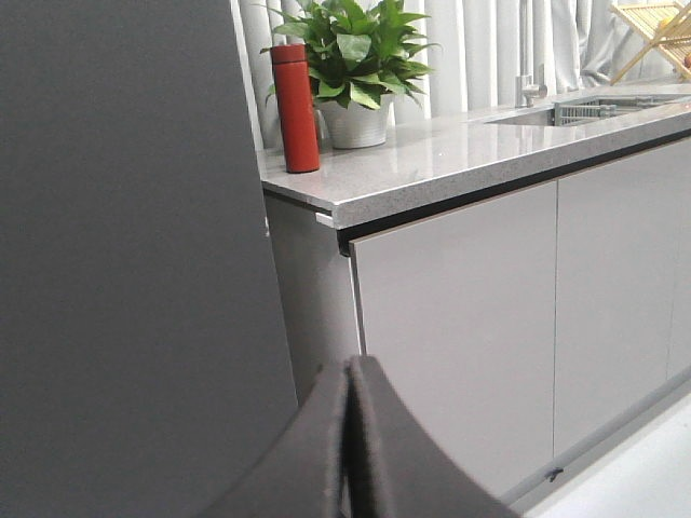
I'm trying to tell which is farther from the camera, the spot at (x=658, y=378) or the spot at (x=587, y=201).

The spot at (x=658, y=378).

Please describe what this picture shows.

The picture shows a kitchen-like area seen from a low angle, with a grey counter above pale cabinets, several items on the countertop, and a large dark grey surface on the left.

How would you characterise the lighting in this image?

Bright and fairly even.

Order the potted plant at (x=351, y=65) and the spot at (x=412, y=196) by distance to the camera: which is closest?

The spot at (x=412, y=196).

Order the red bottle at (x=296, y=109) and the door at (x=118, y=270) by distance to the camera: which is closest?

The door.

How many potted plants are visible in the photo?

One potted plant.

